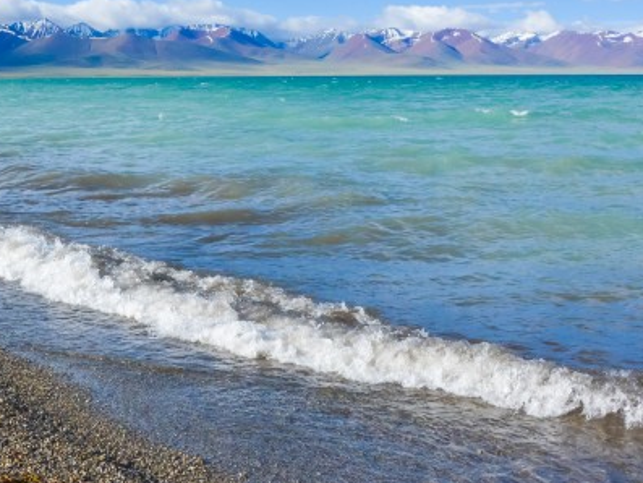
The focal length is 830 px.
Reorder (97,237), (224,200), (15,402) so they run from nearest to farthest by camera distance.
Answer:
1. (15,402)
2. (97,237)
3. (224,200)

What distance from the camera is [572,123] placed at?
133ft

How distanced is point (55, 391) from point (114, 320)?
2.32 m

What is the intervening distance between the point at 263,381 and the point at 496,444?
2.07m

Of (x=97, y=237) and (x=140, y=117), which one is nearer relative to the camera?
(x=97, y=237)

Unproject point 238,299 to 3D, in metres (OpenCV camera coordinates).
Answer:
(-0.99, 0.68, 9.90)

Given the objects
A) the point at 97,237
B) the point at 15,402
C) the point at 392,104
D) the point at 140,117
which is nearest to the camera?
the point at 15,402

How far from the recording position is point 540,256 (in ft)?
42.3

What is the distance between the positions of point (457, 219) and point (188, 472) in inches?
408

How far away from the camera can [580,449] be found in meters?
6.84

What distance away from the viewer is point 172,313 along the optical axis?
9220mm

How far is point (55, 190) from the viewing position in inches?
716

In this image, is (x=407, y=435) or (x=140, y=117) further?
(x=140, y=117)

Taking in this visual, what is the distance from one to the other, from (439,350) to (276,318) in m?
1.86

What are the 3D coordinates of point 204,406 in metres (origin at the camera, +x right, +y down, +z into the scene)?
(-0.98, 1.36, 6.98)

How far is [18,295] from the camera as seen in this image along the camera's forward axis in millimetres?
9948

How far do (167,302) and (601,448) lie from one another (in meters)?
4.77

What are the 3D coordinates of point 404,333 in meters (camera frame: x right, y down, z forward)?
(0.82, 0.93, 8.94)

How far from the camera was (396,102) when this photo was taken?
61095 mm

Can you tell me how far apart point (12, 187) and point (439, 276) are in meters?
11.4

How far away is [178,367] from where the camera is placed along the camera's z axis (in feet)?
25.7

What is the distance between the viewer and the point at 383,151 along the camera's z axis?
26.4m

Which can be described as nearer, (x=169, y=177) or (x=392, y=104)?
(x=169, y=177)
